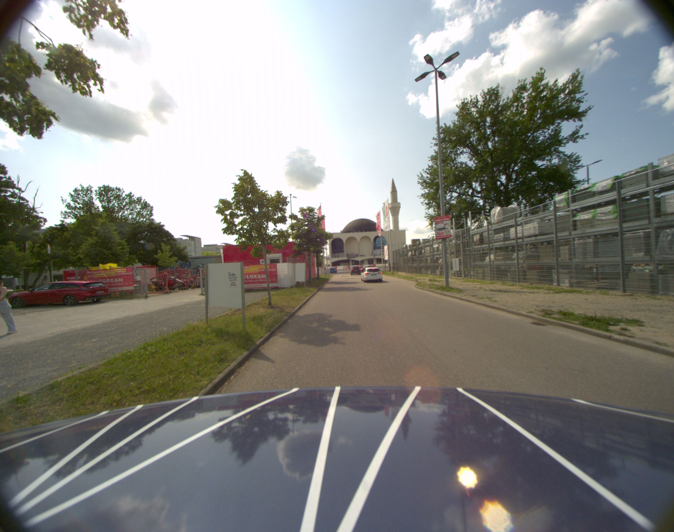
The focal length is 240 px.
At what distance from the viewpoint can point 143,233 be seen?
4046cm

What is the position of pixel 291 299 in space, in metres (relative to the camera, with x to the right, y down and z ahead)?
(-2.30, 1.51, 11.57)

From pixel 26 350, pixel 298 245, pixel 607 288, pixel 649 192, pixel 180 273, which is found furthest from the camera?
pixel 180 273

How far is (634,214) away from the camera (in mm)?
8468

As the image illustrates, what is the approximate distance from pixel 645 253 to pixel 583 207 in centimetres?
276

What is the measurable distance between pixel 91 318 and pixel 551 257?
2121 cm

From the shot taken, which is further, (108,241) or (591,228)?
(108,241)

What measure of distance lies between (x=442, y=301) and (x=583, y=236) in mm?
6445

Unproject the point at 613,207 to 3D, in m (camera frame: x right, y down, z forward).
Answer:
(10.03, -2.21, 8.65)

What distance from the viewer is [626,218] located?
883cm

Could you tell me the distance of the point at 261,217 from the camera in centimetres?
762

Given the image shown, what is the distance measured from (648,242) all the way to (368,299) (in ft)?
32.9

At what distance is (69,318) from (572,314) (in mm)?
18703

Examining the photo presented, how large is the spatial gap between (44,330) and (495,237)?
74.5ft

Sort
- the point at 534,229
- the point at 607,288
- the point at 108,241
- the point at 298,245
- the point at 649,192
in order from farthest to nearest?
the point at 108,241
the point at 298,245
the point at 534,229
the point at 607,288
the point at 649,192

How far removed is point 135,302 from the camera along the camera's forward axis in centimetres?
1536

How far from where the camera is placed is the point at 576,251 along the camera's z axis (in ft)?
33.6

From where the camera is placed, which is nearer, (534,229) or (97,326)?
(97,326)

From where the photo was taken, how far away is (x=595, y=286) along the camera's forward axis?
33.1ft

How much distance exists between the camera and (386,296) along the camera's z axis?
505 inches

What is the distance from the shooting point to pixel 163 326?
729cm

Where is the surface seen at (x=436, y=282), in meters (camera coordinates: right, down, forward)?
(7.80, 1.08, 18.86)

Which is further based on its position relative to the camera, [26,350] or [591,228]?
[591,228]
